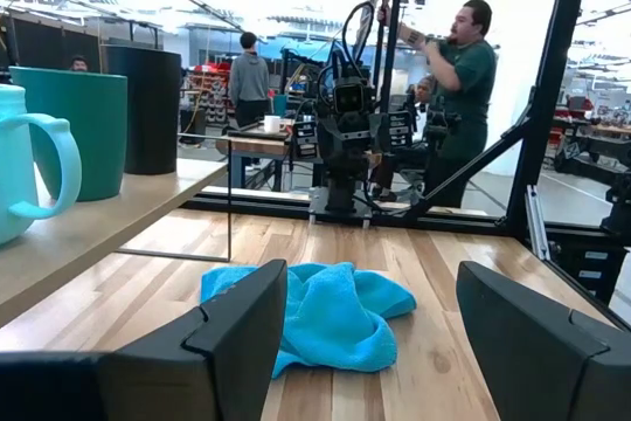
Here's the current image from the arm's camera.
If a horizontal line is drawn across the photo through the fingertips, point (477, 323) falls below it.
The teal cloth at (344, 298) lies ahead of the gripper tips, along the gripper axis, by 233 mm.
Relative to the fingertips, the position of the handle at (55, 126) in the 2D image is higher.
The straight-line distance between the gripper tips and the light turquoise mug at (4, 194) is 227 mm.
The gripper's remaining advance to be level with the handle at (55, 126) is 107 mm.
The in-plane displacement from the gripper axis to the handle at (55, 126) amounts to 166 mm to the left and 31 mm up.
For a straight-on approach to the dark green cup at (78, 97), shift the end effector 212 mm to the left and 41 mm up.
